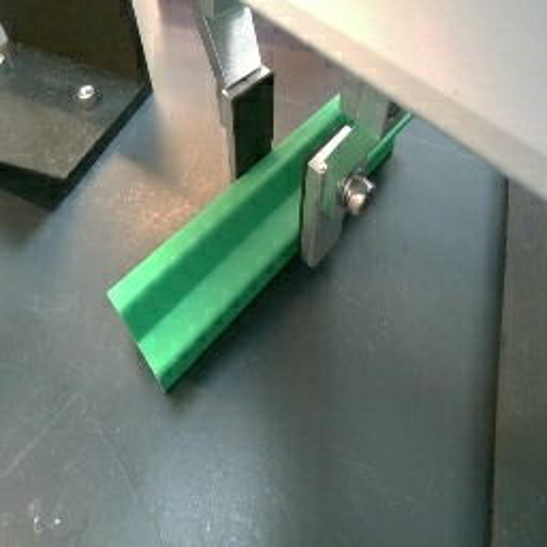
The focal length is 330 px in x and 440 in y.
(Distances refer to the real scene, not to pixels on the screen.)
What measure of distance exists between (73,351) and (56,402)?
0.016 metres

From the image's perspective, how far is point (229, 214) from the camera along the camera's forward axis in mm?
142

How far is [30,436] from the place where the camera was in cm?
12.0

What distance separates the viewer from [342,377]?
0.127 meters

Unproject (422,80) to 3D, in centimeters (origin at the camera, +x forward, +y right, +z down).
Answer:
(6.3, 3.0, -2.8)

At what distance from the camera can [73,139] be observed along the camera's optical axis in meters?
0.184

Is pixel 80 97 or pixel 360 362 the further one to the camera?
pixel 80 97

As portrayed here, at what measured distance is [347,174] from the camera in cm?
12.2

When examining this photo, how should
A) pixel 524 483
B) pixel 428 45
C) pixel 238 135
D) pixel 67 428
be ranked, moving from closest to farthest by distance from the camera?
pixel 428 45
pixel 524 483
pixel 67 428
pixel 238 135

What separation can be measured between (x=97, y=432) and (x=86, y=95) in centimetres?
14.9

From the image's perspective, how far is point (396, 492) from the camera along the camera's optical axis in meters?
0.108

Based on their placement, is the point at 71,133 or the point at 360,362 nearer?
the point at 360,362

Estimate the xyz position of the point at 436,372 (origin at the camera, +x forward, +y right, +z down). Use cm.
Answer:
(12.6, 6.5, 2.8)

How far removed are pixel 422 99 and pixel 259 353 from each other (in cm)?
9.0

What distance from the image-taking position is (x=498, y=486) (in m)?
0.101

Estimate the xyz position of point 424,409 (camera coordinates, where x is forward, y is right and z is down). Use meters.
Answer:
(0.120, 0.057, 0.037)

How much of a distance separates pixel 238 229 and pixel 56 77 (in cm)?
16.0

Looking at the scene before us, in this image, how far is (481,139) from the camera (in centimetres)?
6.0

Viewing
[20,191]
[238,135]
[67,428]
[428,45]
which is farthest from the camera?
[20,191]

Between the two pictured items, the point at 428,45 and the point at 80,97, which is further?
the point at 80,97

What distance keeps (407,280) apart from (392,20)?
0.318ft

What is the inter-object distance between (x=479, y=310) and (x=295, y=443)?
8.7cm

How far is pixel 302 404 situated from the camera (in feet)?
0.402
